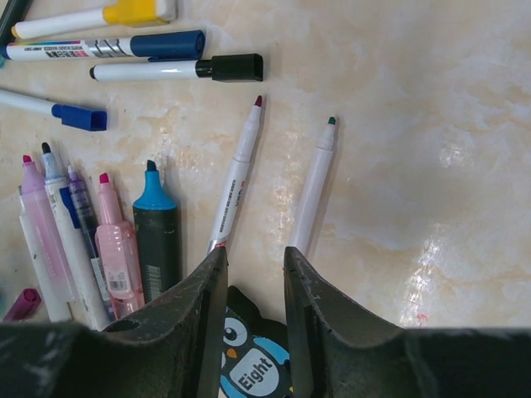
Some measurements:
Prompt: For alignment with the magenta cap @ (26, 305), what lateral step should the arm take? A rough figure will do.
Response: 18 centimeters to the left

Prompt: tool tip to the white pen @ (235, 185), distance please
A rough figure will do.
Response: About 6 centimeters

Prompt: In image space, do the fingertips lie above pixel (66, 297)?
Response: Yes

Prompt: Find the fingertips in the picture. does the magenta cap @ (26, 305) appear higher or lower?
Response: Lower

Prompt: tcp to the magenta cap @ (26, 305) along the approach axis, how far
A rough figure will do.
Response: About 4 centimeters

